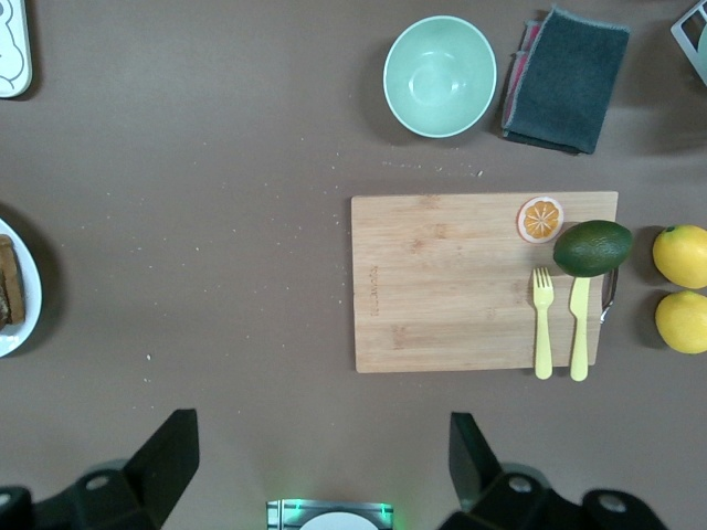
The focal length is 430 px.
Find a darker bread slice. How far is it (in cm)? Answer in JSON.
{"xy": [13, 289], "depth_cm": 53.0}
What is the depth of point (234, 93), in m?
0.502
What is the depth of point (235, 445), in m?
0.629
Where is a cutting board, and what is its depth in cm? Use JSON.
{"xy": [443, 262], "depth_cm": 54.0}
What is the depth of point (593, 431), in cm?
62.6
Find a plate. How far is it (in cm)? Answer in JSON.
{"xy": [13, 334], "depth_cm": 54.6}
